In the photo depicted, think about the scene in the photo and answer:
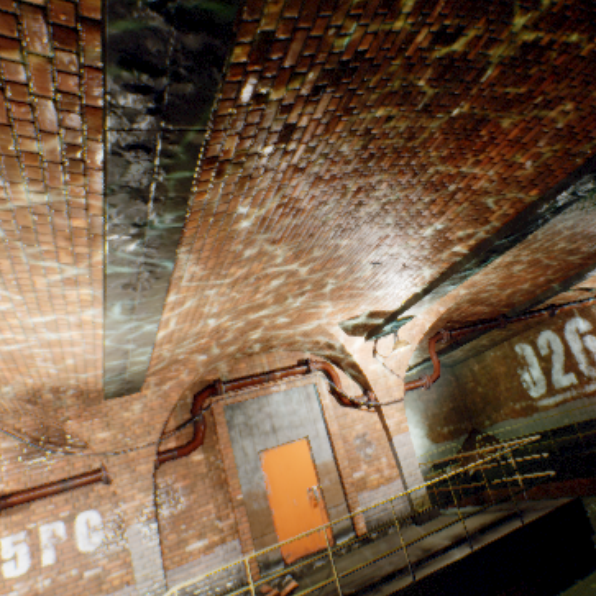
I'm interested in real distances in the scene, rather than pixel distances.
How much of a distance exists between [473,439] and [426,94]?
21.8m

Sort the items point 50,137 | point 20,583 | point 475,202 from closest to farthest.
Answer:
point 50,137, point 475,202, point 20,583

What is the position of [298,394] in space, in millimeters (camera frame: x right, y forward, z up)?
(87, 11607, -2049)

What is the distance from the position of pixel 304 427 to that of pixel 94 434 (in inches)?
154

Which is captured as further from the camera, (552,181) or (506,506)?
(506,506)

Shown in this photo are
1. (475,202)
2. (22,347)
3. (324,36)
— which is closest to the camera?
(324,36)

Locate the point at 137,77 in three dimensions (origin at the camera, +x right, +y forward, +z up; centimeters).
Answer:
(-81, 282, 115)

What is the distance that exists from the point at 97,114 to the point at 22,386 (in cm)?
671

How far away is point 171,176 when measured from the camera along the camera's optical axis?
3742 millimetres

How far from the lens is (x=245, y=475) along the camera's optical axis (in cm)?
1073

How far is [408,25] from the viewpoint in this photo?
134 inches

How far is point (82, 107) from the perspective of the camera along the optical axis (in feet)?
10.5

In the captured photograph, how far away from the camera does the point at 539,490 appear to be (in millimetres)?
17446

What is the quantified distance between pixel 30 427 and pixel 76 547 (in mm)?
2171

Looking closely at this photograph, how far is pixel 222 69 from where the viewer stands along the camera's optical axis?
2882 millimetres

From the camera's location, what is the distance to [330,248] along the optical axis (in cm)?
706

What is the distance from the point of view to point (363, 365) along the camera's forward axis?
11.6 m

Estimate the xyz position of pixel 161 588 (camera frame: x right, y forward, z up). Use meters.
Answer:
(-2.17, 9.64, -4.83)

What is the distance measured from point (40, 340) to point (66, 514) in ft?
14.1

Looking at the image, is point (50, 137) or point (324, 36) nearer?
point (324, 36)

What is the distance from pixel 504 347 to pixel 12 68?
21.0 m

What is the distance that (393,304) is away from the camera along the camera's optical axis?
969 cm

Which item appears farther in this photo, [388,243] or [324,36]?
[388,243]
